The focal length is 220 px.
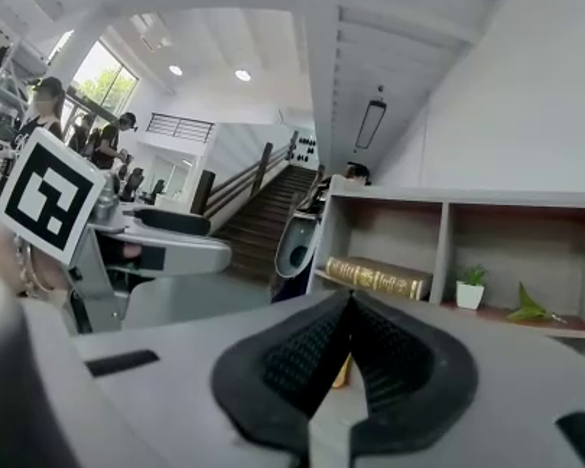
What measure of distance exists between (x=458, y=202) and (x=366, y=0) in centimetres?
156.7

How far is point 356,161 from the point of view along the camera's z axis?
14.162 ft

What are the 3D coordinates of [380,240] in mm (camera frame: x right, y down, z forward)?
(243, 24, 580)

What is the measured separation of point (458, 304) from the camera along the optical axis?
1.137 ft

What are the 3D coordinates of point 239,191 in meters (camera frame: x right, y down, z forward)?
(-1.032, -0.781, 4.193)

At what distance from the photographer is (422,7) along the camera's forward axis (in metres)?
0.832

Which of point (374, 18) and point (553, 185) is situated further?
point (374, 18)

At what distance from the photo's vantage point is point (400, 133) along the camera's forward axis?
2.726 meters

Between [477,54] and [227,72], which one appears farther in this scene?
[227,72]

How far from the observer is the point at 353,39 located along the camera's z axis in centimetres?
143.6

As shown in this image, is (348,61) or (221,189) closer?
(348,61)

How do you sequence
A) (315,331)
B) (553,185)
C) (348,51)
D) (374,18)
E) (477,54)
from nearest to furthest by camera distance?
1. (315,331)
2. (553,185)
3. (477,54)
4. (374,18)
5. (348,51)

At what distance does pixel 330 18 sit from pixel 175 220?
1901 millimetres

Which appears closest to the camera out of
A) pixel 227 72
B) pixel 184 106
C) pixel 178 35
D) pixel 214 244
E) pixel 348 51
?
pixel 214 244

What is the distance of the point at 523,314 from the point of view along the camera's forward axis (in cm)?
24.9

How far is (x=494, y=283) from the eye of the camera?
0.345m

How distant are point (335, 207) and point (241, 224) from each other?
3590mm

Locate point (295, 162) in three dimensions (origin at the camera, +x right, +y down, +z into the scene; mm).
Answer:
(30, -2112, 6329)

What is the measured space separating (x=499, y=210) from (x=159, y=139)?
26.156 ft

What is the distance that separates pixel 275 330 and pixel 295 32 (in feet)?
13.039

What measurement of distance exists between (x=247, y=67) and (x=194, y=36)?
49.04 inches

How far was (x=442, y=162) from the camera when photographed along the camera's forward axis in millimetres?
1325

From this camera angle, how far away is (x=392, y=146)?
3210 mm
